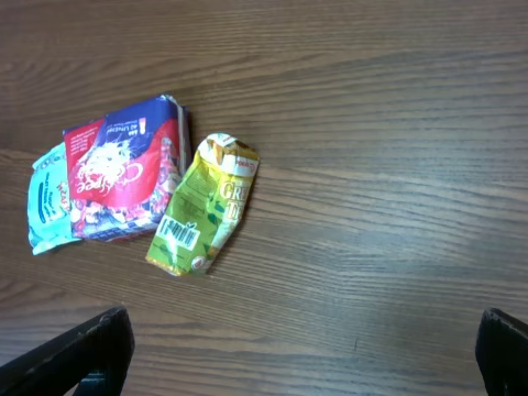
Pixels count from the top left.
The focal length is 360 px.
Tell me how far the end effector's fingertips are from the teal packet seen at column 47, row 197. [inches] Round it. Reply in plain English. Straight-line range from the fingertips to the teal packet seen at column 47, row 197: 16 in.
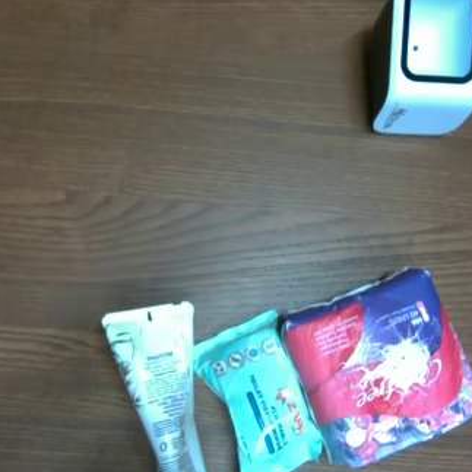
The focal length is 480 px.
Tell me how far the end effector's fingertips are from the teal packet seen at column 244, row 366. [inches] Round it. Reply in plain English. Straight-line range from the fingertips to the teal packet seen at column 244, row 366: 12 in.
